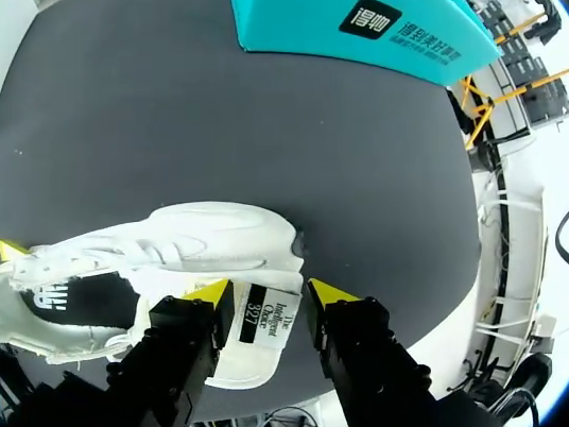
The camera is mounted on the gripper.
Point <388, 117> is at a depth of 246 mm.
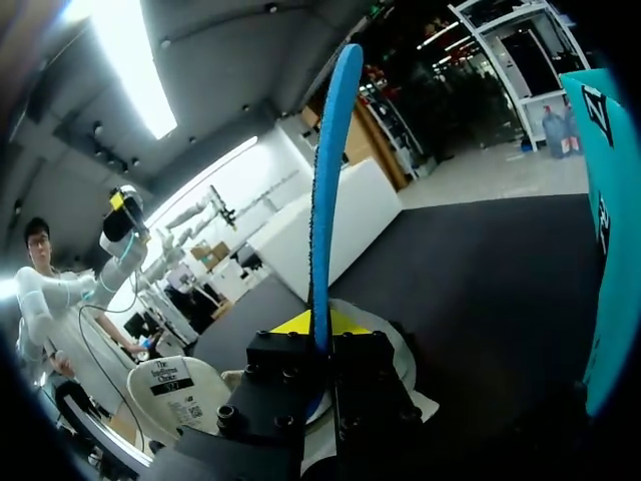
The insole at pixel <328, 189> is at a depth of 76 mm.
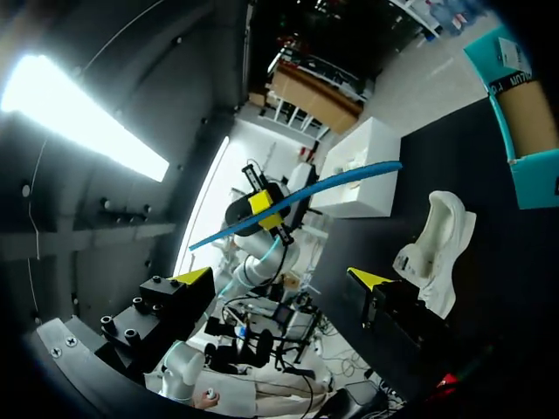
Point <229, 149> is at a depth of 4760 mm.
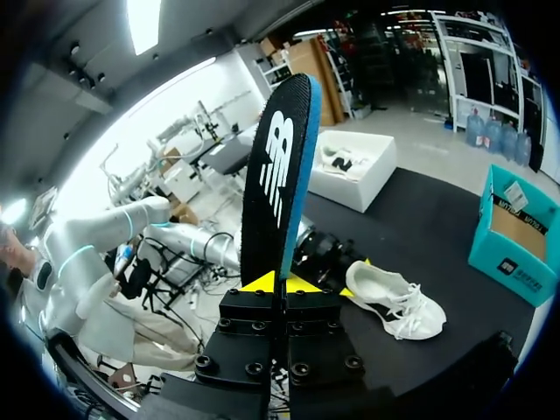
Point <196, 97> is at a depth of 3567 mm.
